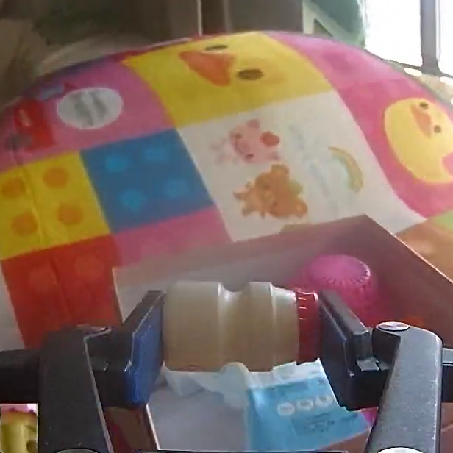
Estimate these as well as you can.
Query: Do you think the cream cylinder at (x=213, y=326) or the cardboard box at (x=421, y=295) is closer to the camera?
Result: cream cylinder
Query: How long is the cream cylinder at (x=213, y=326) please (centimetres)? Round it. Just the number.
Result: 3
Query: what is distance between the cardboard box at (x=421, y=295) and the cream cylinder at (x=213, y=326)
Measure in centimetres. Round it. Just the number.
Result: 27
